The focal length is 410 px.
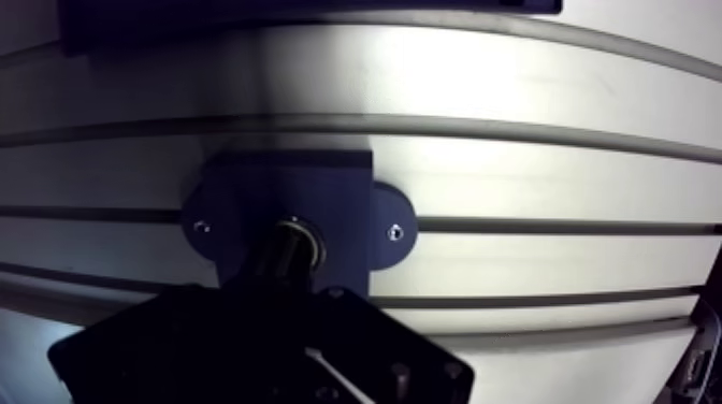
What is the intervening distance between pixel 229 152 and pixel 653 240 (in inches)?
9.70

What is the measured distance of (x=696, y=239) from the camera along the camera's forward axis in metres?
0.202

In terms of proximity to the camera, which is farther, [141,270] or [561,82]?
[141,270]

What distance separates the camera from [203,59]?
0.558 feet

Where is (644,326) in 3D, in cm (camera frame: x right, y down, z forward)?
(20.3, 8.0, 23.1)

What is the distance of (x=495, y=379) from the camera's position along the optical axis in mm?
240

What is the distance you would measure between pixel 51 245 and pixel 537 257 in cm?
30.5

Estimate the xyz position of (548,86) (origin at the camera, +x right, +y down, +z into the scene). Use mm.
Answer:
(89, -59, 170)

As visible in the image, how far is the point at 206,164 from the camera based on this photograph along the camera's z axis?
171 millimetres

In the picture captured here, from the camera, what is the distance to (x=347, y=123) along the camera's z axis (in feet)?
0.610

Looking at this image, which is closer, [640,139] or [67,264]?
[640,139]

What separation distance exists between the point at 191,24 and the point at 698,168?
0.926 feet

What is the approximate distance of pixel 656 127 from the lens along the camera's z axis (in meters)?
0.174

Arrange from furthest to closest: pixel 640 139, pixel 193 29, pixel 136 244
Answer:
1. pixel 136 244
2. pixel 640 139
3. pixel 193 29

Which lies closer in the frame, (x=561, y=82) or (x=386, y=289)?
(x=561, y=82)

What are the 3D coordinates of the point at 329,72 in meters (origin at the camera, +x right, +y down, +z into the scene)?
(-0.012, -0.061, 0.172)

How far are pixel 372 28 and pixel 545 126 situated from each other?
0.311ft

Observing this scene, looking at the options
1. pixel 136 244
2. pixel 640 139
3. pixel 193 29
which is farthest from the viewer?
pixel 136 244

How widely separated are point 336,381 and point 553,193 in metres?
0.157

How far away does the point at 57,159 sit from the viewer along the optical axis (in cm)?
19.3

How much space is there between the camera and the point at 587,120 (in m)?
0.176

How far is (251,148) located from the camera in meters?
0.186

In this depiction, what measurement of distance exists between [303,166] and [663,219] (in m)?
0.209
